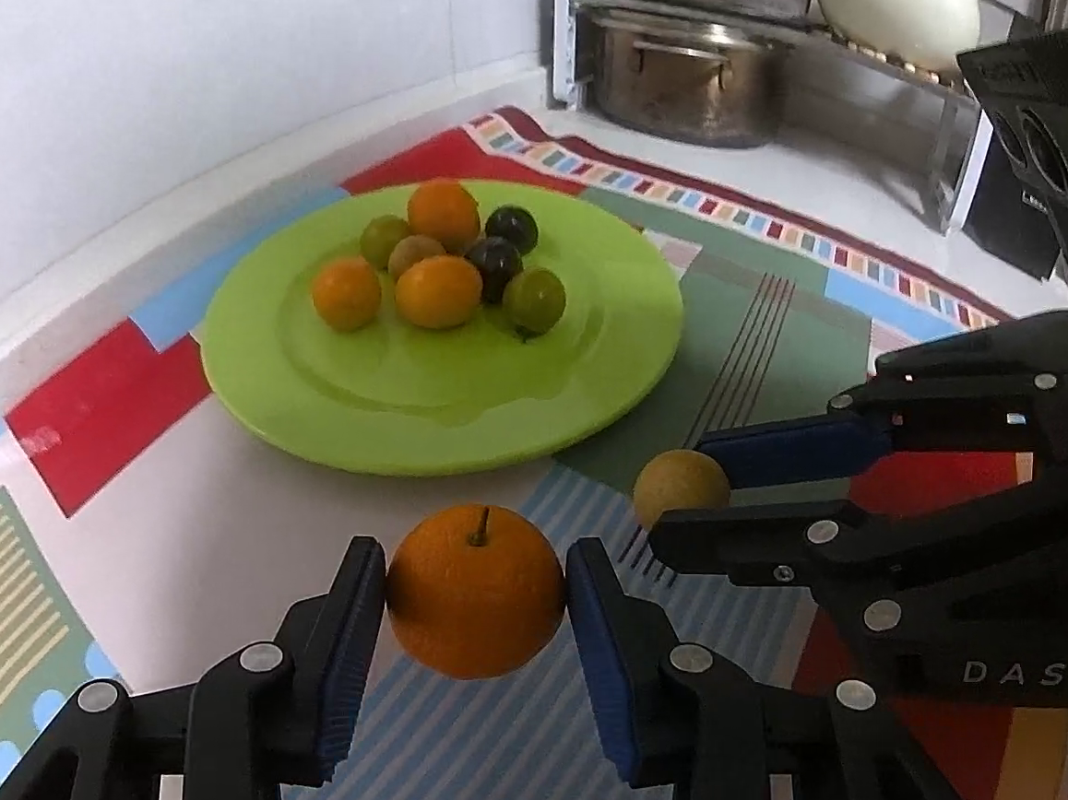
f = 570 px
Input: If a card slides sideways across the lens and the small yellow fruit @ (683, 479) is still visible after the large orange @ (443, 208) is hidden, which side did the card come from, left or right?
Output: left
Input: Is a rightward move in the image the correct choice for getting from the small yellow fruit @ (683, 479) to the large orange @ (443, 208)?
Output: no
